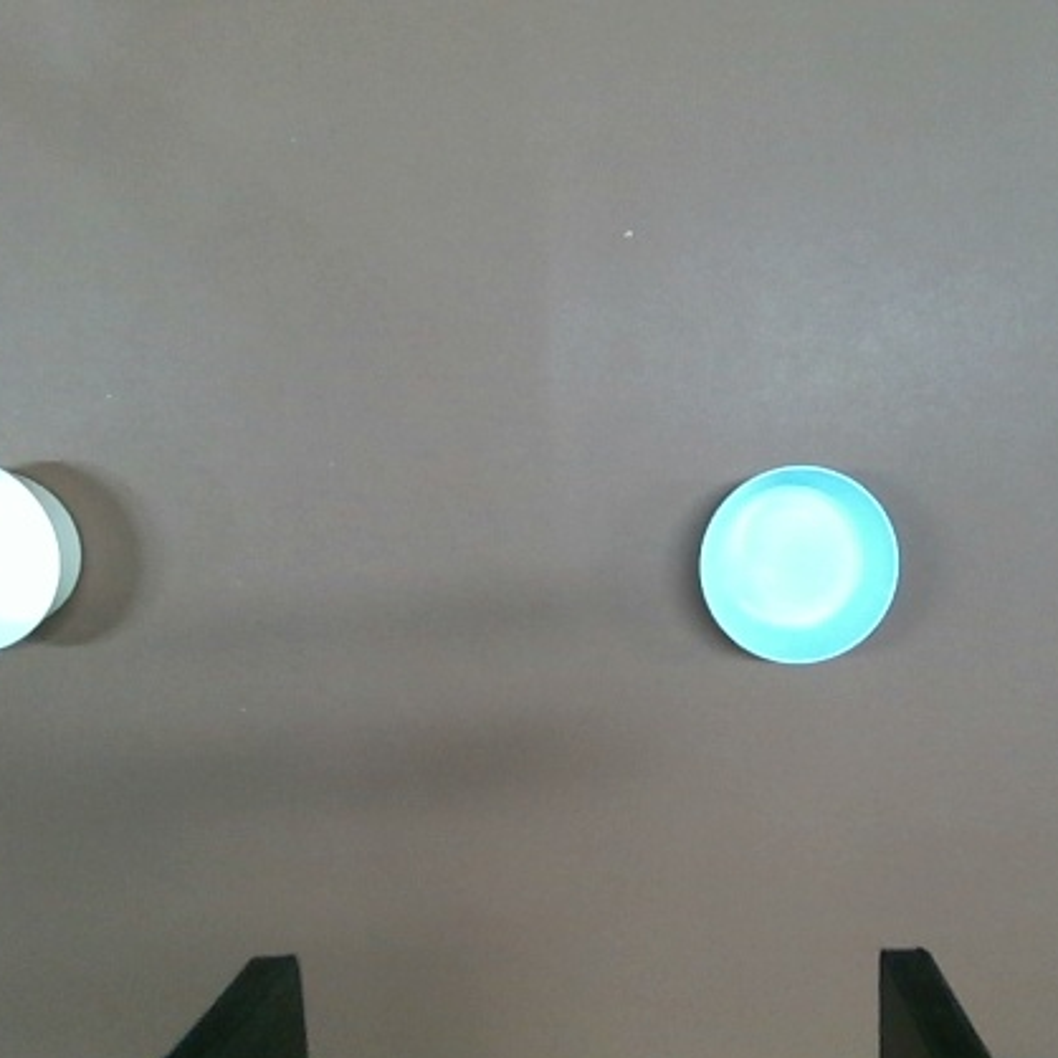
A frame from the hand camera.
The width across the blue bowl works out to 122 millimeters.
